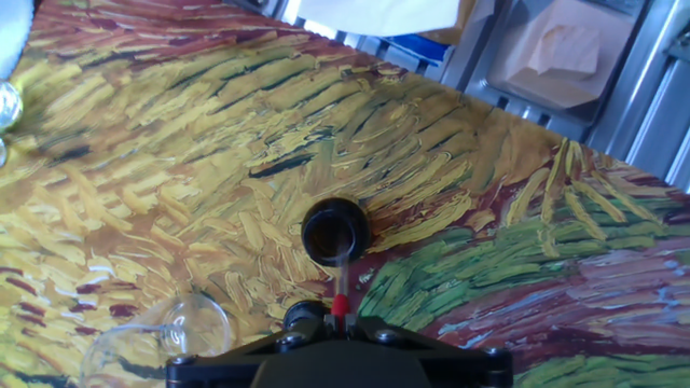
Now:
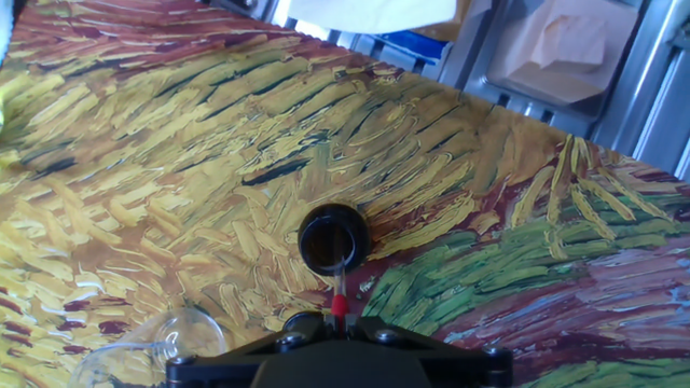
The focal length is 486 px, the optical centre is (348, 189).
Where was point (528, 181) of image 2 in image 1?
[524, 182]
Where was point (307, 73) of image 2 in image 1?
[315, 71]
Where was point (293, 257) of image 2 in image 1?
[296, 248]
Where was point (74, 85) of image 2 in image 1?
[91, 75]
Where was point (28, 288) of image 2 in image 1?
[43, 270]
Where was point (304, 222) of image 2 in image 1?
[307, 215]
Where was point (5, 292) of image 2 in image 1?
[21, 274]
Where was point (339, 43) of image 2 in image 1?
[345, 42]
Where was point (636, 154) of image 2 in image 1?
[629, 159]
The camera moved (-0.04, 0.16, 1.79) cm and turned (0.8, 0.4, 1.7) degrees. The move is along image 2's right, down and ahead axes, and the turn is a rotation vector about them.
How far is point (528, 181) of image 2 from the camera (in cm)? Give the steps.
Same point in image 1: (524, 182)
Lens distortion: small
Without the rotation = (524, 182) rotated by (-0.8, -0.4, -1.7) degrees = (520, 184)
Shift in x = 520 - 528 = -8 px, too small to triangulate
Depth by eye: about 42.3 cm
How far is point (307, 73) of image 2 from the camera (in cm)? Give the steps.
Same point in image 1: (315, 71)
Lens distortion: small
Without the rotation = (315, 71) rotated by (-0.8, -0.4, -1.7) degrees = (308, 79)
Shift in y = 79 - 73 = 6 px, too small to triangulate
Depth by eye: about 43.1 cm
